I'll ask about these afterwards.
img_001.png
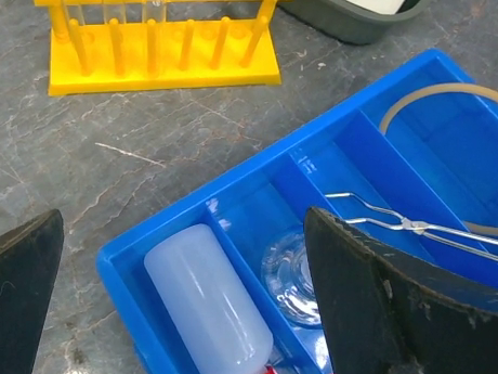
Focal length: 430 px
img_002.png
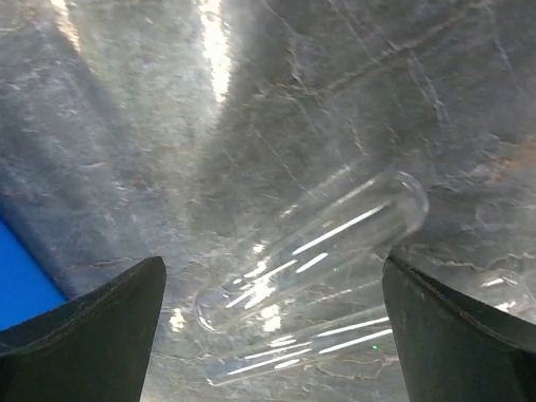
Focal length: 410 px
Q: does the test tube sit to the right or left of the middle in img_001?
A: left
